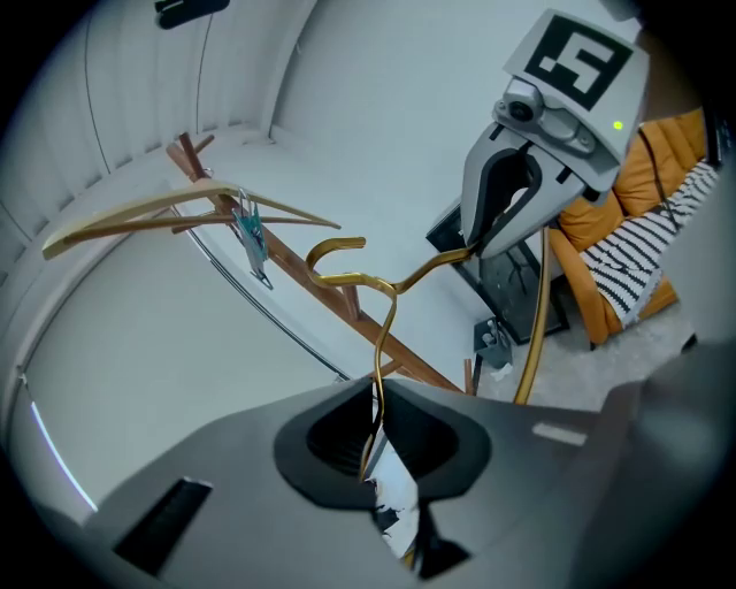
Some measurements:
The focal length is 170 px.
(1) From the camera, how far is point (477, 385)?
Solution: Roughly 109.6 cm.
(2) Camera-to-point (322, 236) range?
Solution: Roughly 103.1 cm.
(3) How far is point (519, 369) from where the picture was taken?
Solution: Roughly 91.6 cm.
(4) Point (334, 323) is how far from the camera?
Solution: Roughly 82.8 cm.
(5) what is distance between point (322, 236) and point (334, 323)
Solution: Roughly 55.6 cm.
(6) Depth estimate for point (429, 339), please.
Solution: Roughly 110.2 cm.
